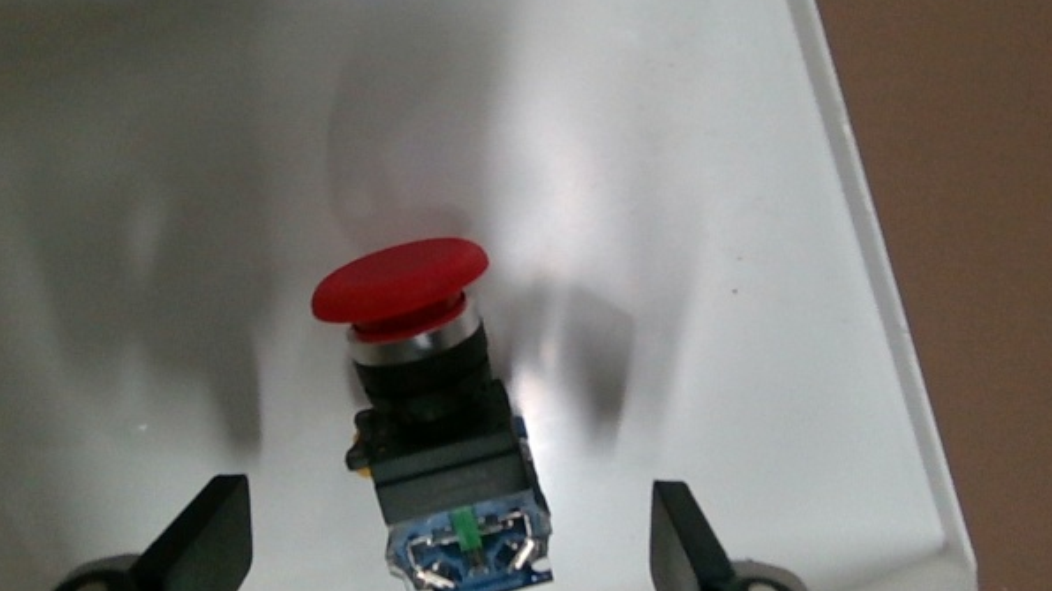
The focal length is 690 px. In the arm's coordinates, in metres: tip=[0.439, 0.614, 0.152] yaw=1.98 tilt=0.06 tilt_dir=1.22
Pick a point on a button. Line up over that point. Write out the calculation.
Button: at (438, 406)
Where the gripper would land: (457, 496)
Offset right in the picture ≈ -0.002 m
Offset up in the picture ≈ 0.029 m
Picture right, in the arm's axes = (cos(yaw), sin(yaw)) = (cos(1.98), sin(1.98)) = (-0.398, 0.917)
Picture up, in the arm's axes = (-sin(yaw), cos(yaw)) = (-0.917, -0.398)
Move = offset right * picture right + offset up * picture up = -0.002 * (-0.398, 0.917) + 0.029 * (-0.917, -0.398) = (-0.026, -0.013) m
Target = tip + move = (0.439, 0.614) + (-0.026, -0.013) = (0.413, 0.601) m
Distance to move = sqrt((-0.026)^2 + (-0.013)^2) = 0.029 m
Lined up to begin with (within 0.02 m)? 0.029 >= 0.02, so no
